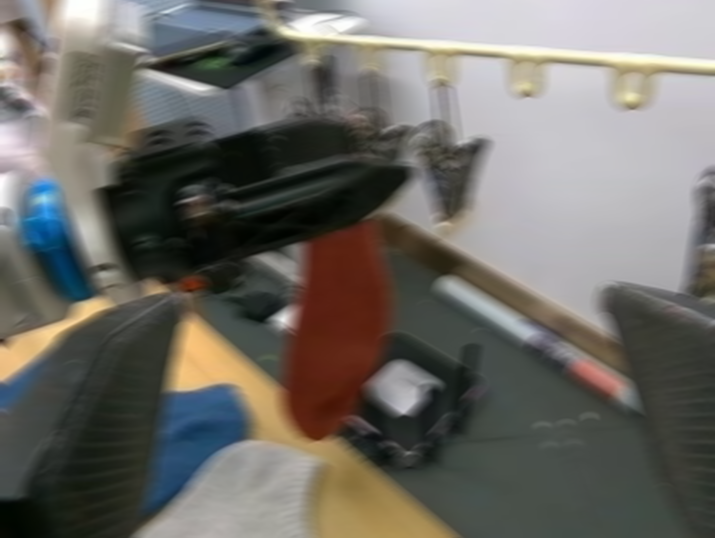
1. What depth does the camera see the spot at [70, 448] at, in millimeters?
64 mm
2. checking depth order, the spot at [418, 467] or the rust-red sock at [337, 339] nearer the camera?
The rust-red sock at [337, 339]
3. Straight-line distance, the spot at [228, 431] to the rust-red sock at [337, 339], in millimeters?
132 mm
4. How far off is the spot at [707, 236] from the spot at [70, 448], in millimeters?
180 mm
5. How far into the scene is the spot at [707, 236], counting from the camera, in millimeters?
181 mm
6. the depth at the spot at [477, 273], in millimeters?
1422 mm
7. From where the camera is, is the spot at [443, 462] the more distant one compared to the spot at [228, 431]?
Yes
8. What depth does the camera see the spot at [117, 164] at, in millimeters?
216 mm
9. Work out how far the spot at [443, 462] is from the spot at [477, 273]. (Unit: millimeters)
478 mm
